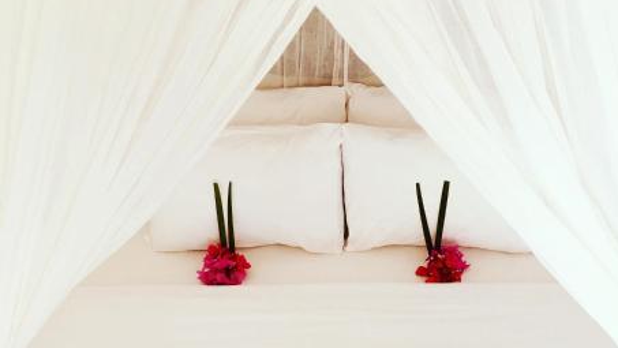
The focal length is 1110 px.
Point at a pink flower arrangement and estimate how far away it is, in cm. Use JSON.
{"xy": [224, 250], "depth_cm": 373.0}
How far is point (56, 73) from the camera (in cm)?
258.2
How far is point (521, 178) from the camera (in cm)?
265.5
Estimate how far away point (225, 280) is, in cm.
363.0
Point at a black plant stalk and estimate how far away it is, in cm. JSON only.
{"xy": [424, 221], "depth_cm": 377.3}
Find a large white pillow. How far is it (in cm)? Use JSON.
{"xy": [262, 191], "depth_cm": 382.0}
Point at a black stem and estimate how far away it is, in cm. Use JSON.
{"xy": [231, 221], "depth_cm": 379.2}
